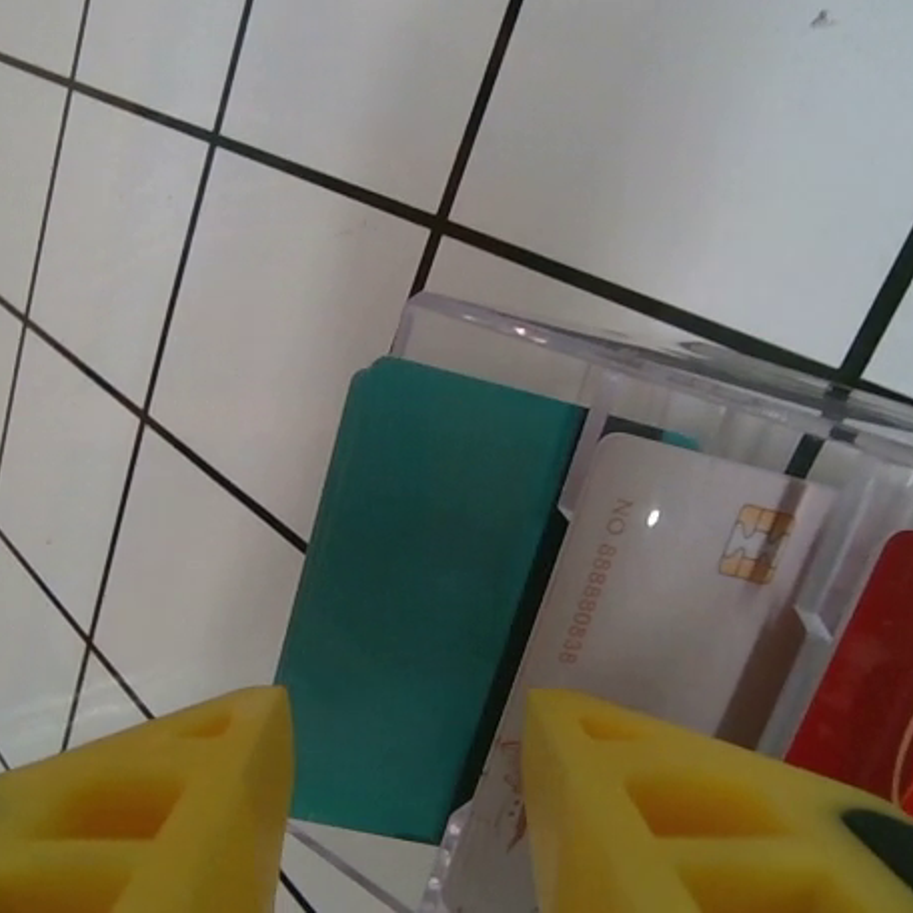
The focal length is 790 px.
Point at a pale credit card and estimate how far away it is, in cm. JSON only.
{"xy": [685, 547], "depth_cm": 11.3}
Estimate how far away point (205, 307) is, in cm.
26.0
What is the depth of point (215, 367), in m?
0.257
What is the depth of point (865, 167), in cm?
13.8
